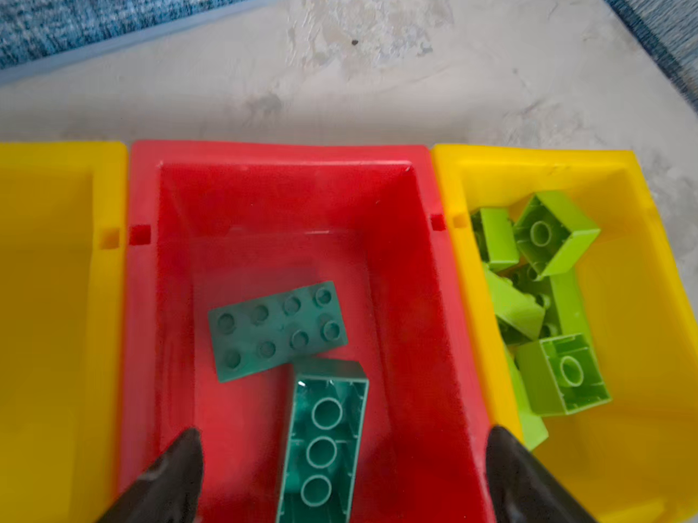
Q: In this wrist-cam shot, should you move up or down to point straight at the red bin at (283, 151)? Format: JSON
A: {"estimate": "up"}
Q: What left-right shift would put the TCP in line with the red bin at (283, 151)? Give it in millimeters. Format: JSON Use signs: + is right.
A: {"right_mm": -22}
Q: How far does the TCP still need to travel forward to reach the level of the red bin at (283, 151)? Give it in millimeters. Format: JSON
A: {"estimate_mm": 82}
